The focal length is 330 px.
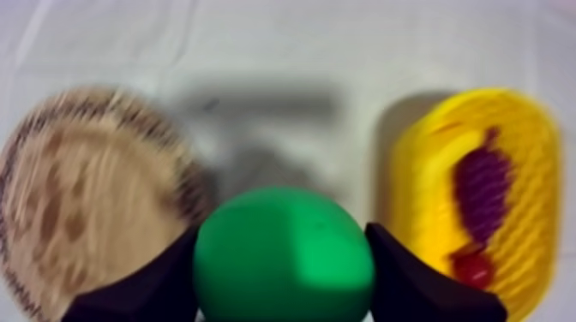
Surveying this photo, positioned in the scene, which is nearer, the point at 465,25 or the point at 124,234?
the point at 124,234

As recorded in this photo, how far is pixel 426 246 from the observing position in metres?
0.34

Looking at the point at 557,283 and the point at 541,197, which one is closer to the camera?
the point at 541,197

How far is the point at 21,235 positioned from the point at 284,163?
0.33 meters

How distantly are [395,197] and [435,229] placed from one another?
0.07 m

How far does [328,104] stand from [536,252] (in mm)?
274

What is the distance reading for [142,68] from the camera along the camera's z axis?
31.1 centimetres

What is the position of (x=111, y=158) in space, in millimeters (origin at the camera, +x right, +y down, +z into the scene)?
(-190, -5, 302)

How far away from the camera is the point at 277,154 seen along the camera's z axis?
0.32 metres

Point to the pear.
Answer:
[283,253]

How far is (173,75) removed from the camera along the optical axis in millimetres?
315

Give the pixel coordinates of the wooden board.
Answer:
(86, 188)

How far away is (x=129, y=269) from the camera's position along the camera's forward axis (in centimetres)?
30.1

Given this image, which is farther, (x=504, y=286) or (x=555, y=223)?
(x=504, y=286)

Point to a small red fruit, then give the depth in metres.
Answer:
(471, 270), 0.314 metres

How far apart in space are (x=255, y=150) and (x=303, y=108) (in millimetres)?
63

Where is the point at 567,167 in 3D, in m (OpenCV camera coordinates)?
(0.388, 0.007, 0.365)

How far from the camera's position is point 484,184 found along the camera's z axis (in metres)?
0.30

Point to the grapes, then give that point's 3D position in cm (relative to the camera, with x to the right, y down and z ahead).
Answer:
[482, 193], at (18.9, 3.1, 30.3)

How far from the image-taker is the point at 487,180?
0.986 ft

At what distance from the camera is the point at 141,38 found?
1.021 feet

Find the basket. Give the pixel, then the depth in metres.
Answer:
(429, 214), 0.339 metres
